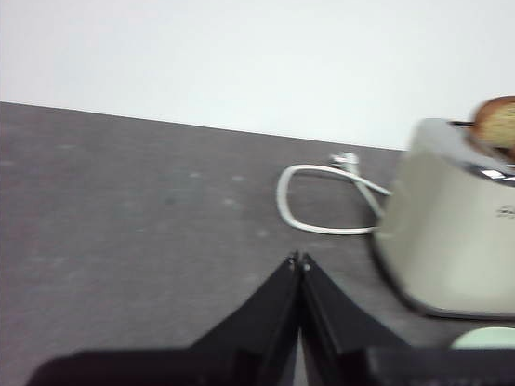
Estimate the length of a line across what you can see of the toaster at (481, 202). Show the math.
Real span ≈ 18.8 cm
Edges: (481, 141), (481, 317)
Span in pixels = 317 - 141 = 176 px
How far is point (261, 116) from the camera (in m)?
0.827
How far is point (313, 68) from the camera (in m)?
0.800
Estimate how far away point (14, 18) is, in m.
0.664
